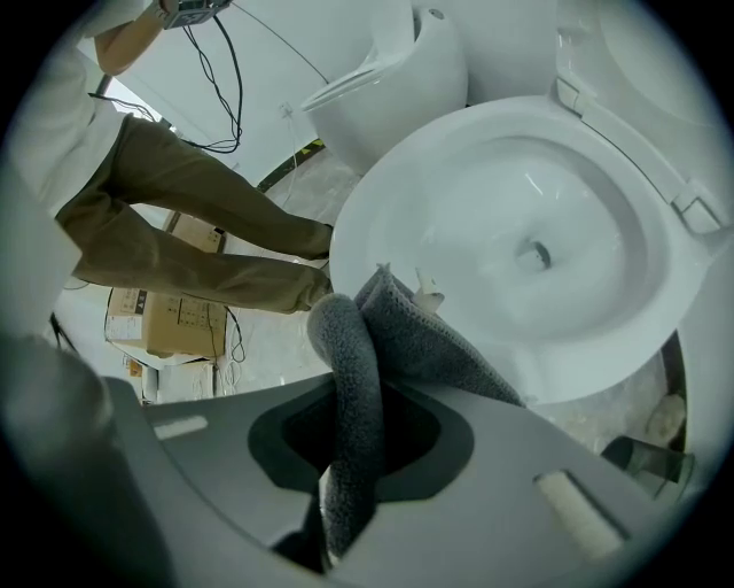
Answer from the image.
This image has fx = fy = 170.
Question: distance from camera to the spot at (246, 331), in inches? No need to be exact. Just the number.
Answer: 31

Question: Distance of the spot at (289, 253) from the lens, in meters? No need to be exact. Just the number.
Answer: 0.52

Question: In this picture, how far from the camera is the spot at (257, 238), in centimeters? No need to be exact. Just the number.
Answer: 43

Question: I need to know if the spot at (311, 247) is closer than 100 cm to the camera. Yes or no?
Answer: yes

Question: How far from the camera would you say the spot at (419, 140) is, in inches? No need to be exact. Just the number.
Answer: 7

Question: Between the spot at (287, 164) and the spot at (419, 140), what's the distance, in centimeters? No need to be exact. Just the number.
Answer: 141

